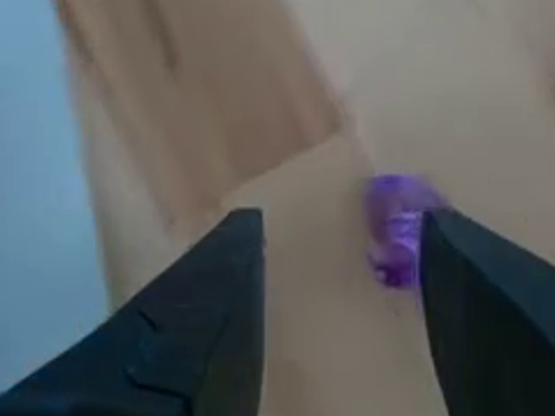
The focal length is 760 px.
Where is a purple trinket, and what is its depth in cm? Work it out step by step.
Position in the image: (395, 233)
Edges: (405, 175), (405, 289)
Span in the image = 289 - 175 = 114 px
Actual span ≈ 2.0 cm
Depth = focal length * actual span / span in the image = 760 * 2.0 / 114 = 13.3 cm
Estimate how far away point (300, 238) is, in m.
0.135
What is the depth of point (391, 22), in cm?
12.5
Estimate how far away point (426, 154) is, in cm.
12.5
